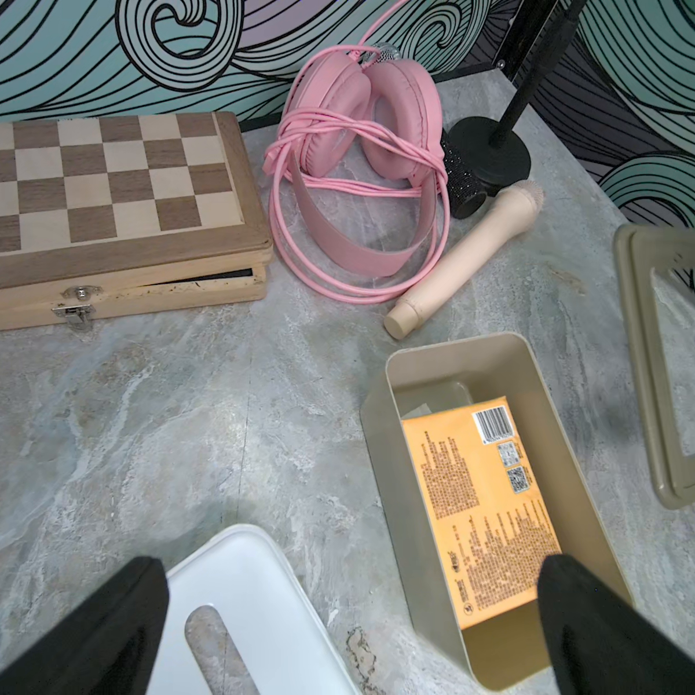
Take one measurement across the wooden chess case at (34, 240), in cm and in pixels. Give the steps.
Real size: about 15.4 cm
Edges: (29, 121), (39, 325)
Size in the image = sqrt((39 - 29)^2 + (325 - 121)^2) = 204 px
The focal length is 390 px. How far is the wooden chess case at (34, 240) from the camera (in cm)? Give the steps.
Depth = focal length * real size / size in the image = 390 * 15.4 / 204 = 29.4 cm
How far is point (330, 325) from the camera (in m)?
0.355
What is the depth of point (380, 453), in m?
0.294
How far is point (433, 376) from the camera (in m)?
0.324
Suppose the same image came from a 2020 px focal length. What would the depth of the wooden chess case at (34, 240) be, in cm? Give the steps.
Depth = focal length * real size / size in the image = 2020 * 15.4 / 204 = 152.5 cm
